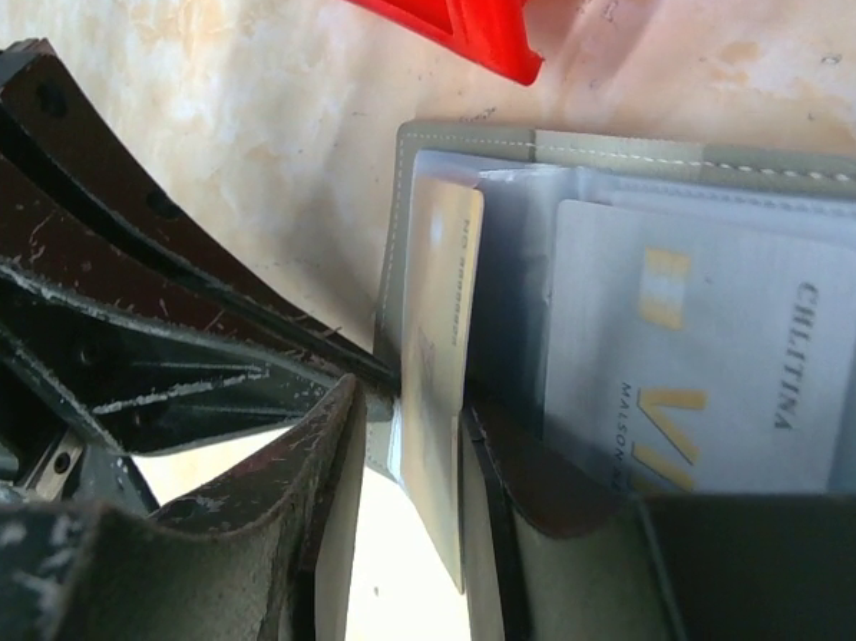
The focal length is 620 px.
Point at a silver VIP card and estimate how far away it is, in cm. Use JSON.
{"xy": [707, 310], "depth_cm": 10.3}
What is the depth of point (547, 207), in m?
0.130
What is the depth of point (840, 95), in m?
0.110
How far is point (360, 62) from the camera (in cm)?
18.9
